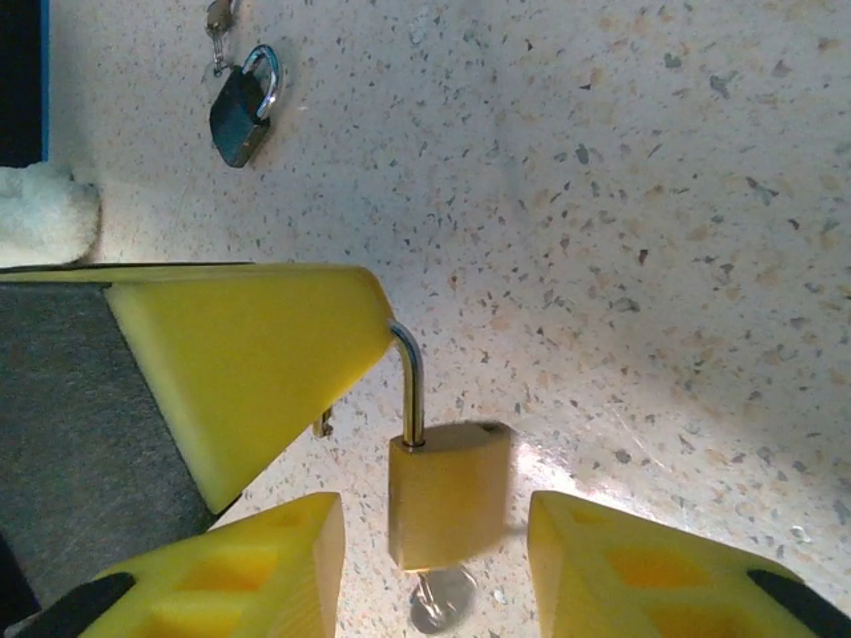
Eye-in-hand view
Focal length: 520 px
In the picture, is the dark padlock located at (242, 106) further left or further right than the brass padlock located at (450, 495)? left
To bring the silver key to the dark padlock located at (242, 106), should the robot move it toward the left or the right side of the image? left
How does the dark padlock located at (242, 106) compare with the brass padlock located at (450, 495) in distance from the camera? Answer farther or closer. farther
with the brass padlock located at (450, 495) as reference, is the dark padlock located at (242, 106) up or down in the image up
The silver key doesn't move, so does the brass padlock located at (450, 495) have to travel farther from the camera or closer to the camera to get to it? farther
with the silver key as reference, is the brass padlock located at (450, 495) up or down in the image up
